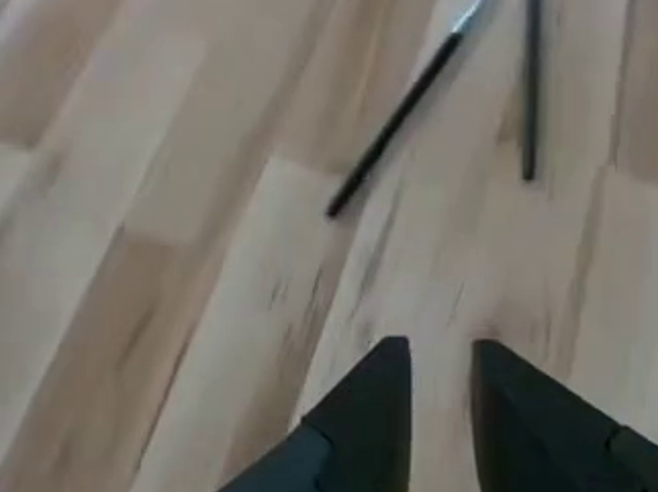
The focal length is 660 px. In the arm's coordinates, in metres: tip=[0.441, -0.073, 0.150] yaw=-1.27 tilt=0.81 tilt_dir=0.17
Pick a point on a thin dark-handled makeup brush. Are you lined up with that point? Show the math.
Thin dark-handled makeup brush: pixel (464, 21)
Spot straight below the gripper: (369, 483)
Gap right in the picture ≈ 0.041 m
Gap up in the picture ≈ 0.204 m
Picture right, in the arm's axes = (cos(yaw), sin(yaw)) = (cos(-1.27), sin(-1.27)) = (0.296, -0.955)
Picture up, in the arm's axes = (-sin(yaw), cos(yaw)) = (0.955, 0.296)
Move = gap right × picture right + gap up × picture up = 0.041 × (0.296, -0.955) + 0.204 × (0.955, 0.296) = (0.207, 0.021) m
New position = tip + move = (0.441, -0.073) + (0.207, 0.021) = (0.648, -0.052) m
Distance to move = √(0.207² + 0.021²) = 0.208 m
Lined up (within 0.02 m)? 0.208 ≥ 0.02, so no
